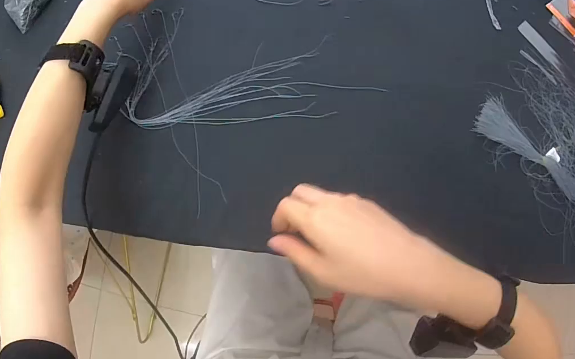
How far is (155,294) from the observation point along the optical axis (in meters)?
0.998

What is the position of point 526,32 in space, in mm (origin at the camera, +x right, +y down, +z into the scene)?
(370, -231, 402)

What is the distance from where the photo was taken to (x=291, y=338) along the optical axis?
47.1cm

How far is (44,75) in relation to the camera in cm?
23.0

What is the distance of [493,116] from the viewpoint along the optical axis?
14.29 inches

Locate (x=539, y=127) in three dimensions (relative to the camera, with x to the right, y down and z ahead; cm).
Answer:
(33.1, -7.6, 36.2)

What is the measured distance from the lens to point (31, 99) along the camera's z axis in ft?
0.724

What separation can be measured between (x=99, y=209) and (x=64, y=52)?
0.569 feet

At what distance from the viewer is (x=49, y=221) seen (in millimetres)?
211

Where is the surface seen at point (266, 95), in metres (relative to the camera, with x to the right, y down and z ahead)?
(-0.021, -0.090, 0.369)

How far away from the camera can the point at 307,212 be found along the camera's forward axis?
0.248m

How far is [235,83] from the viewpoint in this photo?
373 mm

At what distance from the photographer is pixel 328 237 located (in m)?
0.229
